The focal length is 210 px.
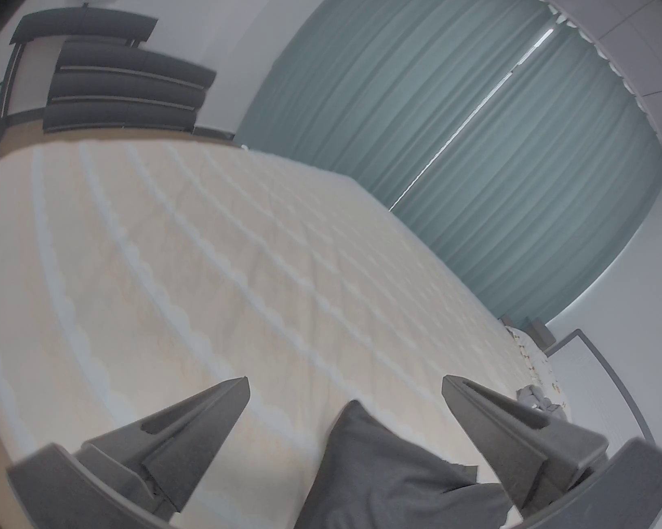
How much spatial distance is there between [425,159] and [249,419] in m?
1.663

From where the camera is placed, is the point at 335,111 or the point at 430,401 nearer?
the point at 430,401

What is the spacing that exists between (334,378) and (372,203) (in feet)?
3.376

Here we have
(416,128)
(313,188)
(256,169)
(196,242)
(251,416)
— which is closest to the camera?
(251,416)

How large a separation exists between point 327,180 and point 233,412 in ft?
2.876

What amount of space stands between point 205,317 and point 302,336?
0.099m

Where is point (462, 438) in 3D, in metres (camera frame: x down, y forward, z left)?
(0.262, 0.218, -0.197)

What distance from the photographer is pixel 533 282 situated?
1.257 meters

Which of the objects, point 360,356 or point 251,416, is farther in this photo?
point 360,356

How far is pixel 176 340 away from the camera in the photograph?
0.136 meters

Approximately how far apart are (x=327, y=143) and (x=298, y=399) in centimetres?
177.4

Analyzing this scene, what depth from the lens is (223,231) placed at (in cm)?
25.7

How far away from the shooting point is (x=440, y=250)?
1.486 meters

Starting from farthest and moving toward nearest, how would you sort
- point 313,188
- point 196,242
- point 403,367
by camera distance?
point 313,188, point 403,367, point 196,242

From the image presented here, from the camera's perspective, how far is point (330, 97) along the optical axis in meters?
1.419

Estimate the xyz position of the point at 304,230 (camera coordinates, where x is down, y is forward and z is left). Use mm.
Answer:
(-63, 389, 50)

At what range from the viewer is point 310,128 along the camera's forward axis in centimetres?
156.7

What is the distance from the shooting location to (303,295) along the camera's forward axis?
10.30 inches

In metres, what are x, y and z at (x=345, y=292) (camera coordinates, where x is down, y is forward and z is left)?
(0.043, 0.322, -0.022)

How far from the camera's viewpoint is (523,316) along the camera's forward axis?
1375mm

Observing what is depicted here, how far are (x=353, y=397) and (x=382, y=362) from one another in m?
0.077

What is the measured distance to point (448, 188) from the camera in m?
1.339

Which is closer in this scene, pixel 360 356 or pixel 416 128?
pixel 360 356
